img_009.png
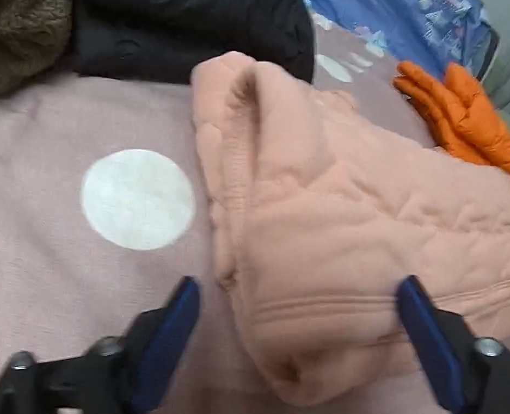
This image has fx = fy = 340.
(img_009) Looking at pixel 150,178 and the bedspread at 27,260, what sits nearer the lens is the bedspread at 27,260.
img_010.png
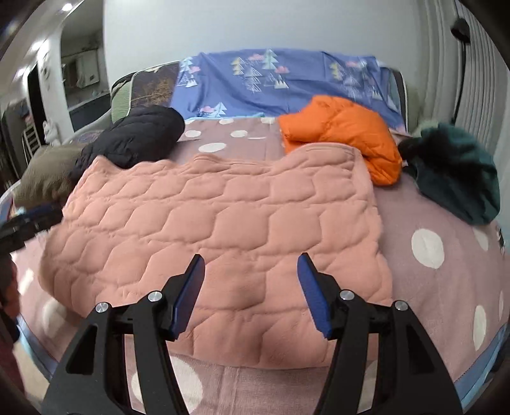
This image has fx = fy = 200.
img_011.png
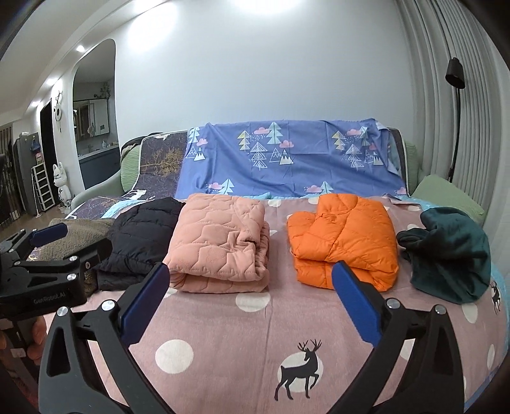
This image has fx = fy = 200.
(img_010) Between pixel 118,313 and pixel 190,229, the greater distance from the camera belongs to pixel 190,229.
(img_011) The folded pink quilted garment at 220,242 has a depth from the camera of 15.1 inches.
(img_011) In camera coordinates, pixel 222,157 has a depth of 48.9 inches.
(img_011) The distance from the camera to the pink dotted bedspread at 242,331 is 11.4 inches.
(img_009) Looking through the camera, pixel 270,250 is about 5.1 inches away.
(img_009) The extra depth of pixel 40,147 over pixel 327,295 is 2.2 inches.
